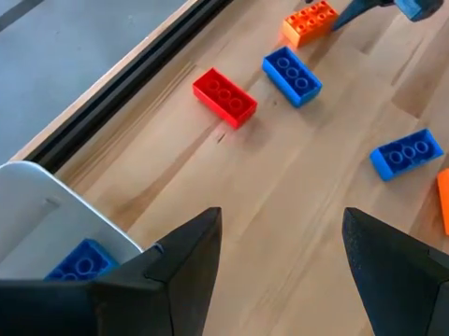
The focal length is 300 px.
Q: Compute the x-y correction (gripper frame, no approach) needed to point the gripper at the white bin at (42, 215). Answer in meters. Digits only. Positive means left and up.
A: (0.209, -0.076)
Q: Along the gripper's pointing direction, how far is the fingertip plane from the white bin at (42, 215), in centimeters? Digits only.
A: 14.7
